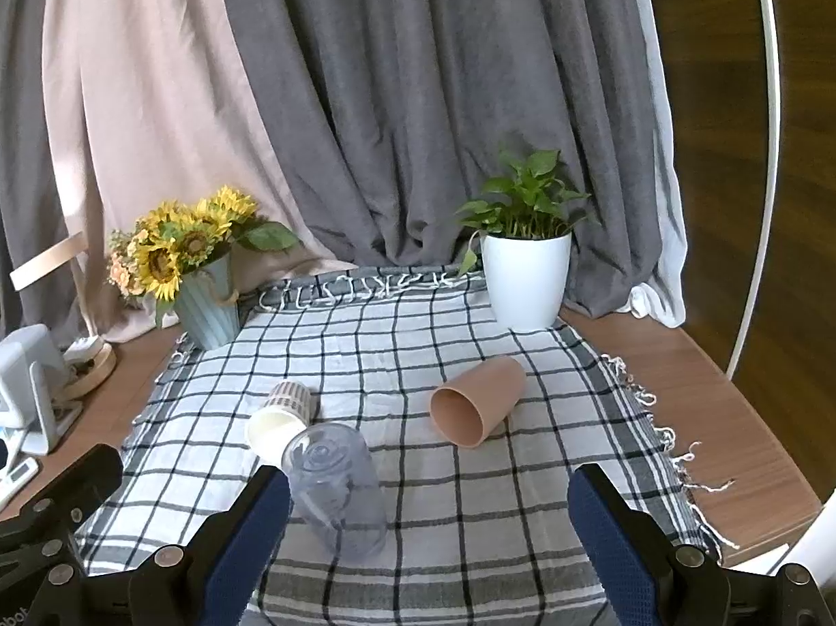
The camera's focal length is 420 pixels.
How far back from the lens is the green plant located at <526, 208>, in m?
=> 0.578 m
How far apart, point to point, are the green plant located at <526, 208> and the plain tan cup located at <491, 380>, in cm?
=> 28.6 cm
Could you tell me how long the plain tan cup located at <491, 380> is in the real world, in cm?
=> 11.9 cm
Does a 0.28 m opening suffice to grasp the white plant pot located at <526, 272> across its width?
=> yes
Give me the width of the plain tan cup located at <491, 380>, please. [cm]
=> 6.5 cm
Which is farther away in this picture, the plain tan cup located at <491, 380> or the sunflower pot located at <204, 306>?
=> the sunflower pot
